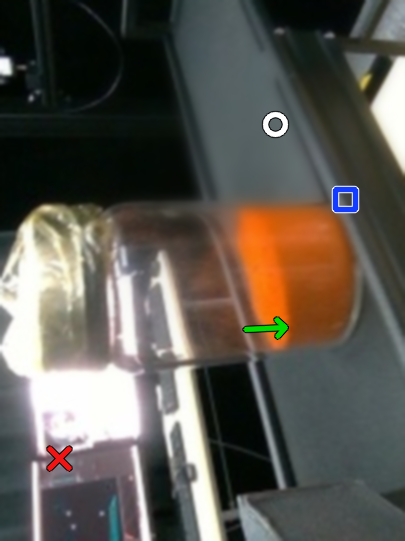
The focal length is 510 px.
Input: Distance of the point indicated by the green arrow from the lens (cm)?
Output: 16.7 cm
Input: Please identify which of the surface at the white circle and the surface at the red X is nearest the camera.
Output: The surface at the white circle
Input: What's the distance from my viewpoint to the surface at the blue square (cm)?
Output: 17.2 cm
